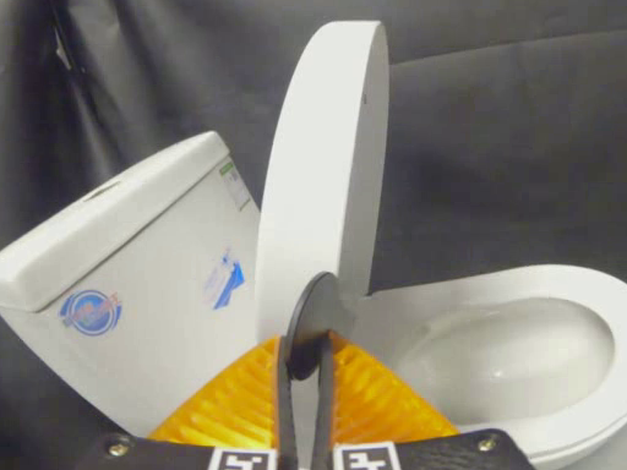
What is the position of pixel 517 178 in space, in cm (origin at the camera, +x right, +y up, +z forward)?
(36.8, 10.8, 65.2)

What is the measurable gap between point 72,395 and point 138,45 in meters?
0.75

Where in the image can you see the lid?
[325,160]

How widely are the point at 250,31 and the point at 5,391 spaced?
84.7 centimetres

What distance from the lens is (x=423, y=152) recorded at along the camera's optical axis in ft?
2.23

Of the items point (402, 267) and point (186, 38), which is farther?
point (402, 267)

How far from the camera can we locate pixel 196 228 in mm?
418

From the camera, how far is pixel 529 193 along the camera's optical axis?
2.164ft

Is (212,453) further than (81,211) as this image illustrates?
No

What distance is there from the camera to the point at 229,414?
0.10 metres

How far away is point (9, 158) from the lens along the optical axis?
48.2 centimetres

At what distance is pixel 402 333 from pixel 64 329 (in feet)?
1.42

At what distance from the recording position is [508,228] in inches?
28.02

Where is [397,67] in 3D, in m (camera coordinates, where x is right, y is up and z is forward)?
(0.143, 0.317, 0.608)

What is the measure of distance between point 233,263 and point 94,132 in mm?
431

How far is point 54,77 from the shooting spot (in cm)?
56.2

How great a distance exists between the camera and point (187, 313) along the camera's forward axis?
38.2 cm

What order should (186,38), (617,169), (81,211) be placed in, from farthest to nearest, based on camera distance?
(186,38) > (617,169) > (81,211)
